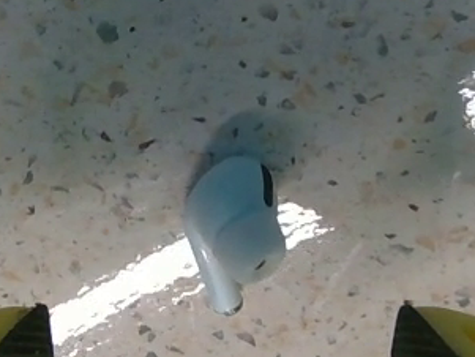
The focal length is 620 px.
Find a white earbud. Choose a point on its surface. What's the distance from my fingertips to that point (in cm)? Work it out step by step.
Where the fingertips would meet: pixel (221, 338), depth: about 9.3 cm
White earbud: pixel (234, 226), depth: about 10.7 cm
Forward = object depth - fingertip depth = 10.7 - 9.3 = 1.4 cm
Right of the fingertips: about 0.2 cm
Down from the fingertips: about -1.4 cm
Total distance = sqrt(forward^2 + right^2 + down^2) = sqrt(1.4^2 + 0.2^2 + (-1.4)^2) = 2.0 cm
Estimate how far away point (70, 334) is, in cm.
12.7
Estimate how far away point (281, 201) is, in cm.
11.6
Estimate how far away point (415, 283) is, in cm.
11.9
